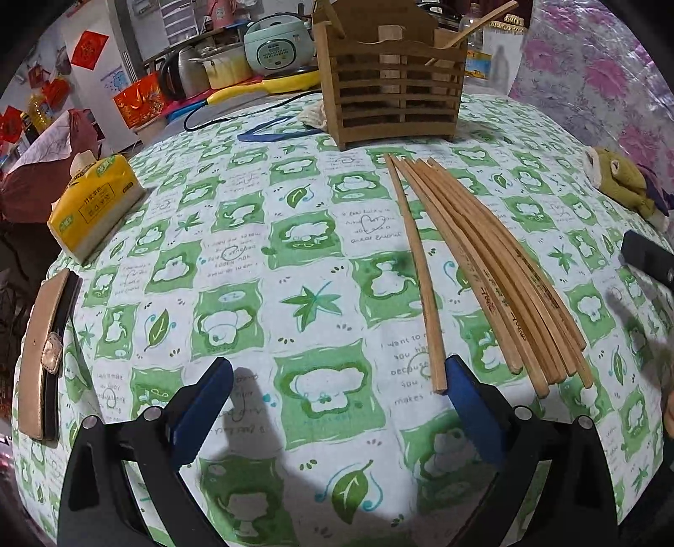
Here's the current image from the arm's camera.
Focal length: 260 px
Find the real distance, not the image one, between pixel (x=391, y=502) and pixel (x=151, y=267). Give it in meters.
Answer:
0.212
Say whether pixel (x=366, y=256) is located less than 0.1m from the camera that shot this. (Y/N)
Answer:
N
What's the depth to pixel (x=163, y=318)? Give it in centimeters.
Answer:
13.4
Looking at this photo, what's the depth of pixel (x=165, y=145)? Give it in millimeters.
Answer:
347
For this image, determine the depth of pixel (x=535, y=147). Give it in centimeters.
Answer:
24.7
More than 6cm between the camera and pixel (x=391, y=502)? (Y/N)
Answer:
Y
